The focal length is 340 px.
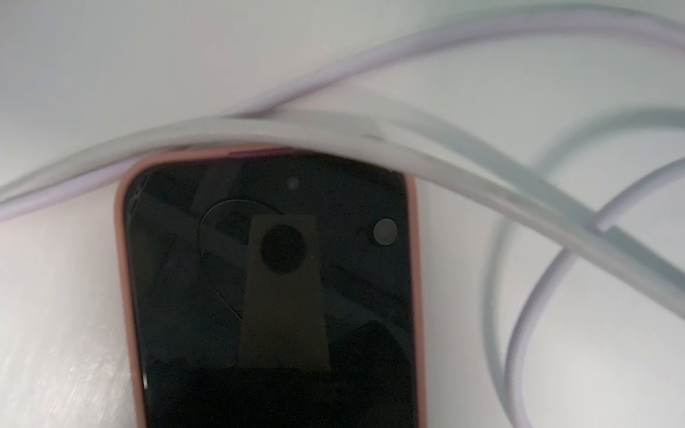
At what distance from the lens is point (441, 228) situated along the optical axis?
0.317ft

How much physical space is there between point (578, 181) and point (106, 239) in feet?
0.415

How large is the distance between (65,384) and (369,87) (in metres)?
0.108

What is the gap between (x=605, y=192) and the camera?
10.6 cm

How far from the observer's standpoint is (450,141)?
0.098 metres

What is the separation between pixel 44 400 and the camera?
7.3 cm

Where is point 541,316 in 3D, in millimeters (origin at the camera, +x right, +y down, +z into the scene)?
(54, 28, 101)

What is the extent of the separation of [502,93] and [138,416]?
12.2cm

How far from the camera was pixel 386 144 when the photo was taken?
92mm

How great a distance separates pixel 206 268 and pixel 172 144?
0.031 m

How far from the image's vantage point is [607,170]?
106 mm

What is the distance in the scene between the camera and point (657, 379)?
4.20 inches

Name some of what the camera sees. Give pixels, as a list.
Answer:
- pink-cased phone [275, 286]

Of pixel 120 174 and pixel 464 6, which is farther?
pixel 464 6

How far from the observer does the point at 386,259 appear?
8.6cm

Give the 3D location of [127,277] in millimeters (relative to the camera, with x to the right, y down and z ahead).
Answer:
(-53, 14, 74)

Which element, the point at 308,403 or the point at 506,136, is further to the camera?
the point at 506,136
